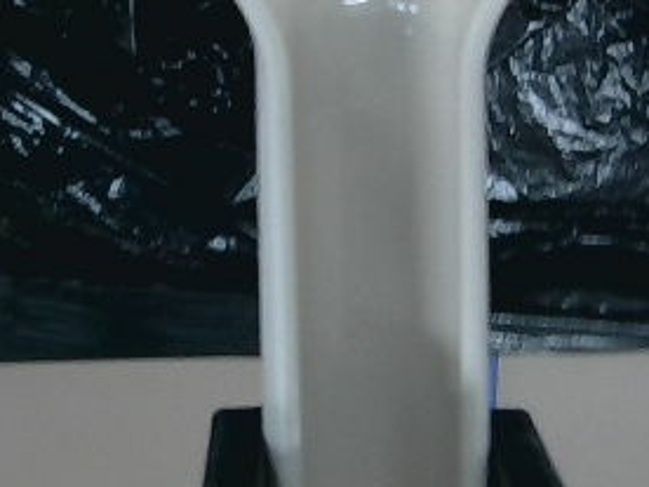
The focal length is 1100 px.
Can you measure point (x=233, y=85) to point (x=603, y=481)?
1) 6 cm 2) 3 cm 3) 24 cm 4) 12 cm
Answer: 3
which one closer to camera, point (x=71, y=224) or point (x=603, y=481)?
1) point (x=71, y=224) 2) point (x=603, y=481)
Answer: 1
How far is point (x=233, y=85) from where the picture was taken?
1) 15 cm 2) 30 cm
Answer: 2
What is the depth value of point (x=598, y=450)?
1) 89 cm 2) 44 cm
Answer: 2
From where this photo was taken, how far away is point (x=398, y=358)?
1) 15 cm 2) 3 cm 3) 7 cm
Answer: 1
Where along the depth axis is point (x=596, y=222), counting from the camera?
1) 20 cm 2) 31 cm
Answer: 2
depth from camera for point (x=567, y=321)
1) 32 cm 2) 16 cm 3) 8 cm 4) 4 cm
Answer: 1
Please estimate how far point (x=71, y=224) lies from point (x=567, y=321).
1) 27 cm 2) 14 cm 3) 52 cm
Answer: 2
